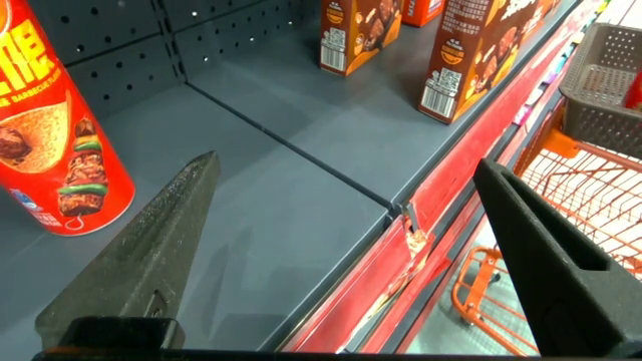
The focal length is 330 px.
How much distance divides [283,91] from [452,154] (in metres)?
0.193

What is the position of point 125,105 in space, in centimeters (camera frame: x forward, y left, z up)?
(33.4, 20.2, 8.5)

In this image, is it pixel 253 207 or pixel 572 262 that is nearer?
pixel 572 262

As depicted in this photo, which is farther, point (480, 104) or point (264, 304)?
point (480, 104)

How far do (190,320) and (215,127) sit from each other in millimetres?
186

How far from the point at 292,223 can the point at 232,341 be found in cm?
9.0

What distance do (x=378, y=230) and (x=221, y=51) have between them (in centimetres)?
29.0

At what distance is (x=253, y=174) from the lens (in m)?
0.281

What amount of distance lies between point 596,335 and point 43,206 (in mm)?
280

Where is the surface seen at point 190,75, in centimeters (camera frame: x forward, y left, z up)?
(37.2, 15.0, 12.9)

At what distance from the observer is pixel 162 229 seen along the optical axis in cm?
8.7

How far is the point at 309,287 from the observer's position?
0.217 metres

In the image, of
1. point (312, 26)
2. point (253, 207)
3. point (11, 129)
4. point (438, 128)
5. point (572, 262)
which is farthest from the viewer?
point (312, 26)

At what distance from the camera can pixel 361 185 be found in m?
0.278

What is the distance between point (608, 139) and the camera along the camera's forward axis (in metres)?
0.523

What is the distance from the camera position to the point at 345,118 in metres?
0.342

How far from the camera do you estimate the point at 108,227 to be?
248mm

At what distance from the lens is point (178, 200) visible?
0.319 ft

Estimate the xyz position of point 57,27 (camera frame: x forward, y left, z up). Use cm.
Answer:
(26.6, 21.8, 13.3)

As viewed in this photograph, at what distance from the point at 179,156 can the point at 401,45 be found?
32.7 centimetres

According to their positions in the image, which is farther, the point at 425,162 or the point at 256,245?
the point at 425,162

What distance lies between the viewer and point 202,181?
10.9cm

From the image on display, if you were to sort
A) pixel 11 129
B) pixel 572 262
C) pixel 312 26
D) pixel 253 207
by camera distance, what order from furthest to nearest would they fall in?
pixel 312 26 → pixel 253 207 → pixel 11 129 → pixel 572 262
